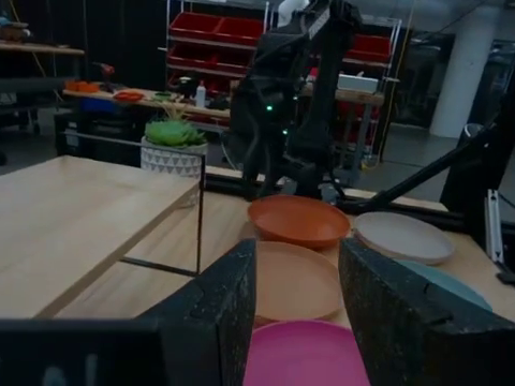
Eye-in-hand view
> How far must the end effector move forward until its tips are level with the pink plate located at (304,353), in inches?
Around 7.8in forward.
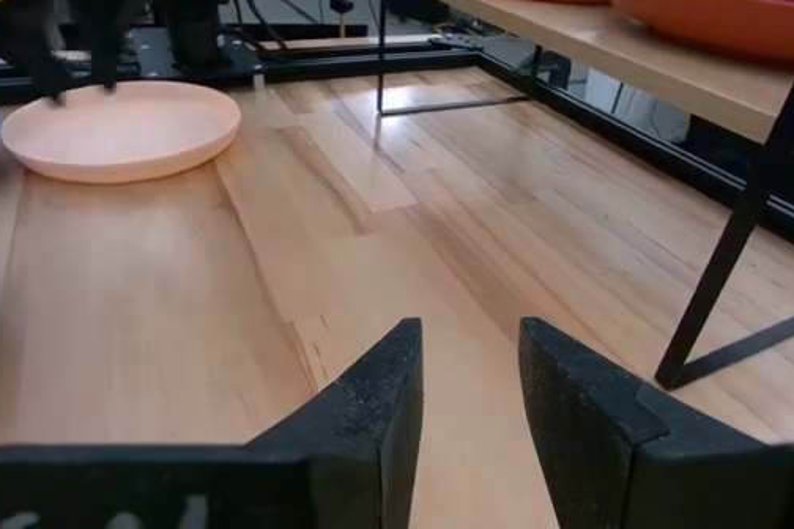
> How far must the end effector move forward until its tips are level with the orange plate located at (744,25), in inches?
Around 6.3in forward.
